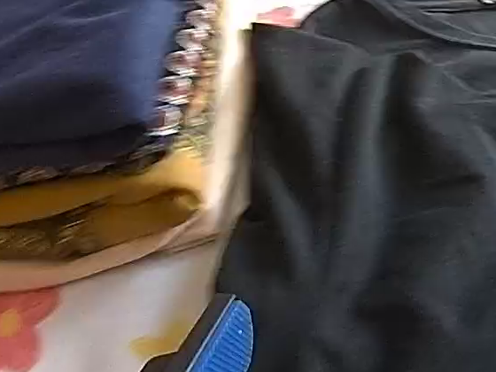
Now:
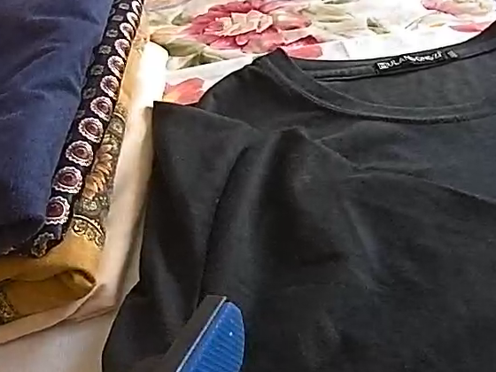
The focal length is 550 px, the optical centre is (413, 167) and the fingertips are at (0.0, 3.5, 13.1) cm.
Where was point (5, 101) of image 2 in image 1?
[100, 1]
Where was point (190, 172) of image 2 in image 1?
[303, 90]
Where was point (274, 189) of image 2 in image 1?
[397, 111]
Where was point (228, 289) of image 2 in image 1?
[356, 213]
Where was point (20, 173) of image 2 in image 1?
[123, 73]
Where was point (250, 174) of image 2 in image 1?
[369, 95]
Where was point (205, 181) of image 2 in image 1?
[322, 99]
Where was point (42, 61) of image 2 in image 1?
out of view
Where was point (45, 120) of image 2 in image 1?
[149, 21]
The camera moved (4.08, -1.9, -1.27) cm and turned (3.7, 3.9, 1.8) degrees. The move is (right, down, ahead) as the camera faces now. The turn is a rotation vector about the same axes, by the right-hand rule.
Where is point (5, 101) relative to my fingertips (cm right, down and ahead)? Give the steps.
Match in image 1: (100, 1)
Lens distortion: too large to triangulate
Depth ≈ 18.0 cm
Right of the camera ≈ -16.9 cm
Down from the camera ≈ -2.7 cm
Offset = (right, down, depth) − fingertips = (-16.9, -2.7, 18.0) − (0.0, 3.5, 13.1) = (-16.9, -6.2, 4.9) cm
Between the fingers? no
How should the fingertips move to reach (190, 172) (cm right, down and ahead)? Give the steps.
Match in image 1: (303, 90)
Lens distortion: too large to triangulate
Depth ≈ 24.7 cm
Right of the camera ≈ -10.6 cm
Down from the camera ≈ 0.2 cm
Offset = (right, down, depth) − fingertips = (-10.6, 0.2, 24.7) − (0.0, 3.5, 13.1) = (-10.6, -3.3, 11.6) cm
Between the fingers? no
